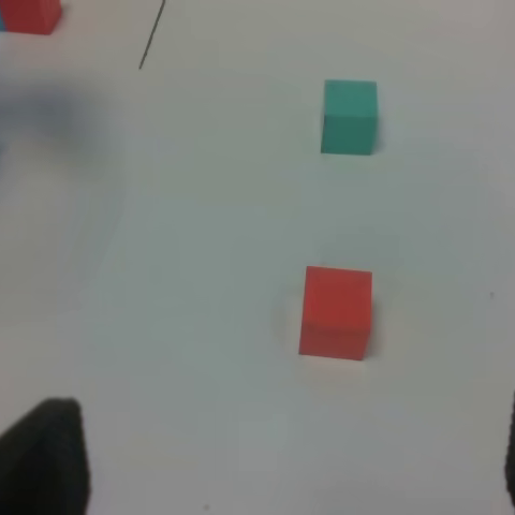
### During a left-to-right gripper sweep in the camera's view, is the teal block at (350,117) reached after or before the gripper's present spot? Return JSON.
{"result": "after"}

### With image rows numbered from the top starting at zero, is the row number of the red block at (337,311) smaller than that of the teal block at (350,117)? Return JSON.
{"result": "no"}

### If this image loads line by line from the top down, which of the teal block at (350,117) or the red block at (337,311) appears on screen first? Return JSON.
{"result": "the teal block"}

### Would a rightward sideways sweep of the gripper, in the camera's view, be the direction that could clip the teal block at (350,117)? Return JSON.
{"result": "yes"}

